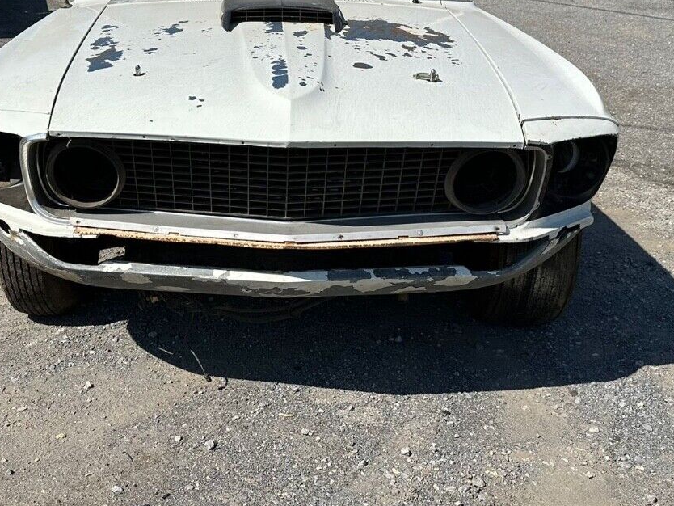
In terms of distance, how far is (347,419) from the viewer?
2.98 meters

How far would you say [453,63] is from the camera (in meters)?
3.20

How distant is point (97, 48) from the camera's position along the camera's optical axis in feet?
10.5

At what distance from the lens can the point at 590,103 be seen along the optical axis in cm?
310

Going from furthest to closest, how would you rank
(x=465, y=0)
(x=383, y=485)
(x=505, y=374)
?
1. (x=465, y=0)
2. (x=505, y=374)
3. (x=383, y=485)

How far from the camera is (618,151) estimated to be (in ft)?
20.1

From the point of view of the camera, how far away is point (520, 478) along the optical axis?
273 cm

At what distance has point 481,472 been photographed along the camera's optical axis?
275cm

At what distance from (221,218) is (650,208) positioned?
9.68 ft

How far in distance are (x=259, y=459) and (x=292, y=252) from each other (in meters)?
0.62

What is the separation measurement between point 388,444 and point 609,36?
27.1ft

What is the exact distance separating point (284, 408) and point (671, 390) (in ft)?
4.25

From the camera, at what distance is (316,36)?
3305 mm

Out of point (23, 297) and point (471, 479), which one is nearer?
point (471, 479)

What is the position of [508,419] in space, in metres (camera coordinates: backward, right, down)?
(-3.01, 0.54, 0.52)

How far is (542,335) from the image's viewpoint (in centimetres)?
355

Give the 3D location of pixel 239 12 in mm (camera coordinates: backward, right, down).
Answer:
(-3479, -370, -914)

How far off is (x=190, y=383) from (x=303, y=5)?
57.9 inches

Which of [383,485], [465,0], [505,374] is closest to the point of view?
[383,485]

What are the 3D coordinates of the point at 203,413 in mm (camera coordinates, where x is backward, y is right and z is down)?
(-2960, -426, 507)

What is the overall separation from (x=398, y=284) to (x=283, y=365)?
0.64m

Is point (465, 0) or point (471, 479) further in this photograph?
point (465, 0)

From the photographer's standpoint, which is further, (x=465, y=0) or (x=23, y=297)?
(x=465, y=0)
